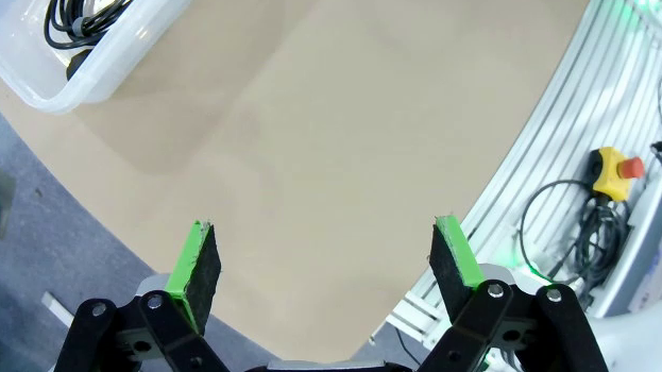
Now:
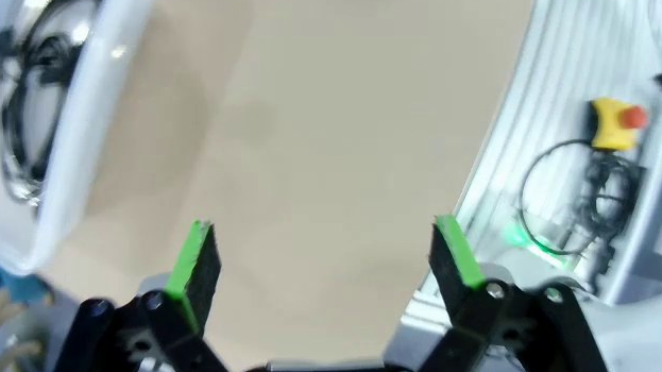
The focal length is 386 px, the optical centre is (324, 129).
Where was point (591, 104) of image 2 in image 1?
[595, 153]
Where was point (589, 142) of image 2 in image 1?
[589, 186]
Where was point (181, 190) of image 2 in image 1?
[230, 96]
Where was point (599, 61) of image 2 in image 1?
[609, 118]
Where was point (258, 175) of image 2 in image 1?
[313, 102]
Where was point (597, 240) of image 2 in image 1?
[582, 282]
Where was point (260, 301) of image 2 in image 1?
[273, 235]
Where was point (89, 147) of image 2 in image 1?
[158, 20]
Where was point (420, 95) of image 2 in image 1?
[473, 75]
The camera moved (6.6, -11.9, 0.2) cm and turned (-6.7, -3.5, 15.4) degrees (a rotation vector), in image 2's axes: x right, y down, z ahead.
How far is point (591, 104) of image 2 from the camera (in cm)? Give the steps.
Same point in image 1: (595, 153)
Lens distortion: too large to triangulate
Depth by eye ≈ 55.5 cm
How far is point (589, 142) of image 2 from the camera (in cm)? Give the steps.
Same point in image 1: (589, 186)
Lens distortion: too large to triangulate
Depth by eye ≈ 54.9 cm
